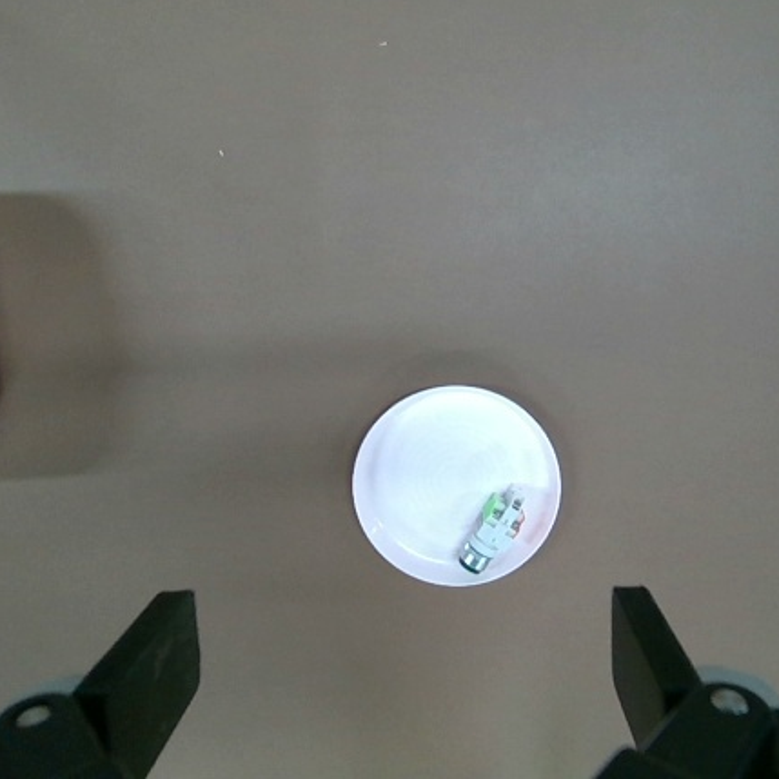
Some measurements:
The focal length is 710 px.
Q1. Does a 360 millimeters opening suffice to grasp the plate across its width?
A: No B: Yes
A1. B

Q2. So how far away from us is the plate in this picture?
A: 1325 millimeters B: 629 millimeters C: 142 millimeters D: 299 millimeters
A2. B

